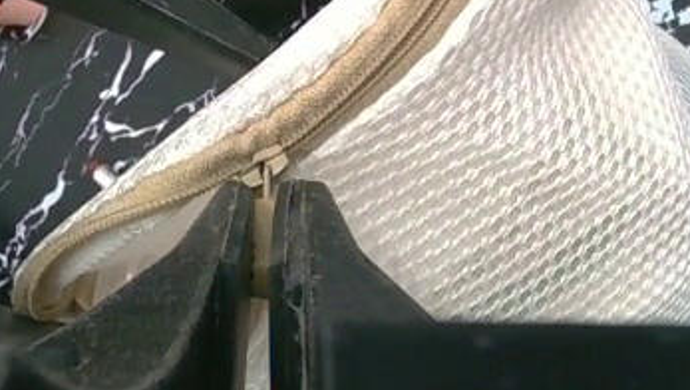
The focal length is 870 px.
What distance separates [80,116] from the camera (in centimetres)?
45.1

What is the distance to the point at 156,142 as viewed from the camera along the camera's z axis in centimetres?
42.0

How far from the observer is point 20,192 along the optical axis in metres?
0.458

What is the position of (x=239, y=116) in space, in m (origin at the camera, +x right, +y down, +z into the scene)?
(-0.019, -0.014, 0.154)

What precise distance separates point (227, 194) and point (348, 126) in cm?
3.1

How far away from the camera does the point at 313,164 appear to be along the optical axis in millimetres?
155

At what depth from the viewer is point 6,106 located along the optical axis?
0.482 m

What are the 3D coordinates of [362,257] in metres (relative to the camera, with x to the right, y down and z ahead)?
(0.002, 0.007, 0.105)

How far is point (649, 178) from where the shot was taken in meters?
0.205

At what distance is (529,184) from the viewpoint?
183mm

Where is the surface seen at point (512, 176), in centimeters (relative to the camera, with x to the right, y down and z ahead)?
(3.4, -0.4, 17.9)

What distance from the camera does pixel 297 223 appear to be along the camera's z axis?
0.118 m

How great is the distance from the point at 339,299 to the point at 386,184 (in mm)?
75

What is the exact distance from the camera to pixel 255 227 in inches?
5.49
